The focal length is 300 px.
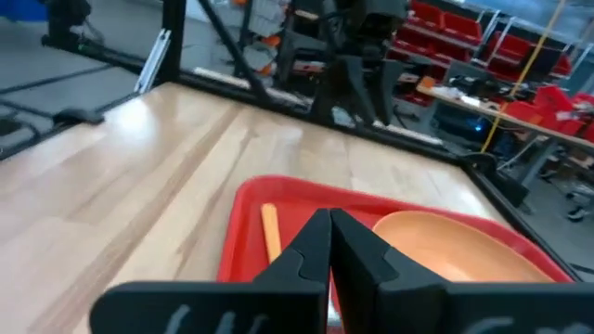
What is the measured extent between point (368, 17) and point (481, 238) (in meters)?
0.32

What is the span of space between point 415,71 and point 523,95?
2.81 m

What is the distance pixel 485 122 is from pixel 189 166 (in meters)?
3.48

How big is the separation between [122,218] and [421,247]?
1.136ft

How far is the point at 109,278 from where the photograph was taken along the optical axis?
0.24 meters

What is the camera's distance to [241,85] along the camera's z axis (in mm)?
724

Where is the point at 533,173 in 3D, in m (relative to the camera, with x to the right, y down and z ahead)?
(2.231, 0.047, 2.826)

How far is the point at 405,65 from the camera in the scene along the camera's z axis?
37.5 centimetres

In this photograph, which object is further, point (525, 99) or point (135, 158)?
point (525, 99)

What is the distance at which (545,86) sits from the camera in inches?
93.70

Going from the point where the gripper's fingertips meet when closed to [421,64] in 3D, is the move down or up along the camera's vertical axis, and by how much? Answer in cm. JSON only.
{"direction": "up", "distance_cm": 15.2}

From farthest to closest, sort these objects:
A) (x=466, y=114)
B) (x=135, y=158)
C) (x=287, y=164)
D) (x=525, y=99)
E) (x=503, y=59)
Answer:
(x=503, y=59) > (x=466, y=114) > (x=525, y=99) > (x=287, y=164) > (x=135, y=158)

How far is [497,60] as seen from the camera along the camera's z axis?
3480 mm

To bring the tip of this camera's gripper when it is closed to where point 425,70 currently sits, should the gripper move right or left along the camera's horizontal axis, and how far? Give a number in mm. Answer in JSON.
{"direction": "right", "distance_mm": 150}

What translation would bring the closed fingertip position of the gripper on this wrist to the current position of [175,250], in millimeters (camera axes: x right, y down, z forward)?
(-125, 58, 172)

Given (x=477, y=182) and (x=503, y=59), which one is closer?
(x=477, y=182)

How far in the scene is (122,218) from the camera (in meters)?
0.30

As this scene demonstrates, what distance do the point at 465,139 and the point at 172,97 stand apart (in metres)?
3.31

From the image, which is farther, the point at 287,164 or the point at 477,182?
the point at 477,182

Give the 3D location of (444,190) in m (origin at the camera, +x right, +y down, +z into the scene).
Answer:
(0.279, 0.042, 0.573)

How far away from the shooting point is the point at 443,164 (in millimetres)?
698

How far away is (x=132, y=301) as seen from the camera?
0.04 metres

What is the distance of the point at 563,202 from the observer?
125.91 inches

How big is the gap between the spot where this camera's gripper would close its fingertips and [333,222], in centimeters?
1.8

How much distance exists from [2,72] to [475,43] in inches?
174.39

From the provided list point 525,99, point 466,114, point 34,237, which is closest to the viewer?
point 34,237

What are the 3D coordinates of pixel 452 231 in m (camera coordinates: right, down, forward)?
(0.207, 0.084, 0.401)
